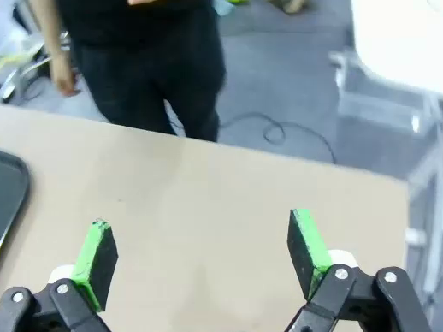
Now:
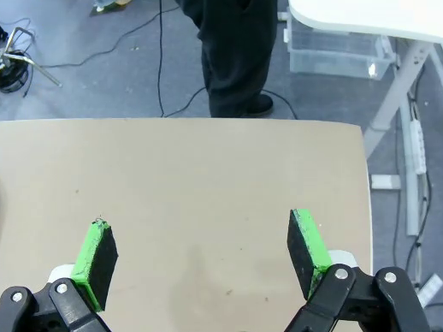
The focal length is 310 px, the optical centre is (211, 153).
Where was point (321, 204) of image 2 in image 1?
[353, 257]
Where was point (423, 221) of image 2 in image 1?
[441, 279]
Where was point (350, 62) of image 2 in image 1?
[396, 113]
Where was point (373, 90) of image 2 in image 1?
[414, 144]
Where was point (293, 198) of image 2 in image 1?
[329, 246]
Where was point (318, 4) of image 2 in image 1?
[379, 56]
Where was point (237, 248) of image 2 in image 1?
[266, 286]
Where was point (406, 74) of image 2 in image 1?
out of view
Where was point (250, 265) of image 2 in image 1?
[275, 304]
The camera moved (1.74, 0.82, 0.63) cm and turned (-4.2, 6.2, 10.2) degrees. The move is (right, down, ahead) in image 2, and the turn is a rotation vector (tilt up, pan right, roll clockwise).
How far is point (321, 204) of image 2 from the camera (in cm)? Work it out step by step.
Same point in image 1: (353, 257)
Lens distortion: too large to triangulate
Estimated depth: about 28.3 cm
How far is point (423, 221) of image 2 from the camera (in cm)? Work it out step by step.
Same point in image 1: (441, 279)
Lens distortion: too large to triangulate
Estimated depth: about 102.0 cm
